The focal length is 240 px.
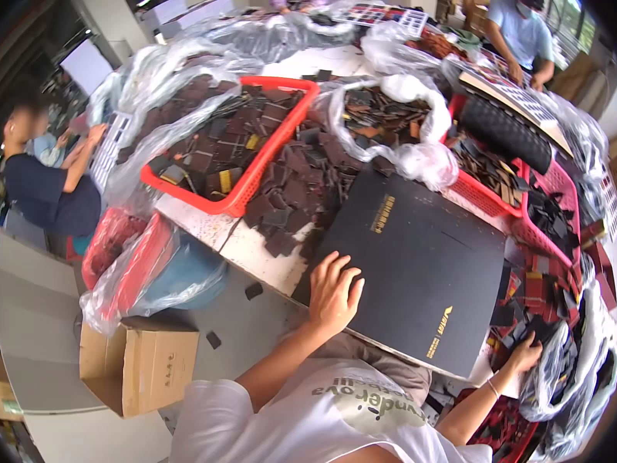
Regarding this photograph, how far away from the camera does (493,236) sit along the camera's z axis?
1.461ft

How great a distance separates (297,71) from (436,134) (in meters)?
0.656

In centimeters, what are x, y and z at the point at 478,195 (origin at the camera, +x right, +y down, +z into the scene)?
(42.6, -9.0, 47.4)

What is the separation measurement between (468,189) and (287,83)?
0.571 meters

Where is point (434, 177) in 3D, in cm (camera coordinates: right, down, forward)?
(28.2, -12.1, 46.8)

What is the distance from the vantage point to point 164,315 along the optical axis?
37.42 inches

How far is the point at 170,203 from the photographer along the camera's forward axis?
593 millimetres

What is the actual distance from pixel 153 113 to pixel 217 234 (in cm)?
47.3

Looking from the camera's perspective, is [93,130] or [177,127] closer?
[177,127]

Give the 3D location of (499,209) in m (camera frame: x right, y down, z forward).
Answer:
(0.471, -0.055, 0.440)

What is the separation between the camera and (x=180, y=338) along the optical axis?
992mm

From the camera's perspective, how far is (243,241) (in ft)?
1.759

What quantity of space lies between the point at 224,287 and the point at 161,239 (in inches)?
21.00

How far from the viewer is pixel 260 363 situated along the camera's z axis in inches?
14.13

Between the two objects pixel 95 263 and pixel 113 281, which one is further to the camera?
pixel 95 263

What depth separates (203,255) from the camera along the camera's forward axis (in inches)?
34.61

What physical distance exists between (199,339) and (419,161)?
4.407ft

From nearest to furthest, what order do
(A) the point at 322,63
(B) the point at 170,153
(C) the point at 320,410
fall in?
(C) the point at 320,410
(B) the point at 170,153
(A) the point at 322,63

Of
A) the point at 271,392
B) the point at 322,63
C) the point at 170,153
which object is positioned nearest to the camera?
the point at 271,392

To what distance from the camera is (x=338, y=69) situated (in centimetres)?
83.4

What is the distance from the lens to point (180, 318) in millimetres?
1044

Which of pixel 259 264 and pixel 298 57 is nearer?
pixel 259 264

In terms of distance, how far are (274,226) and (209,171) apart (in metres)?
0.205
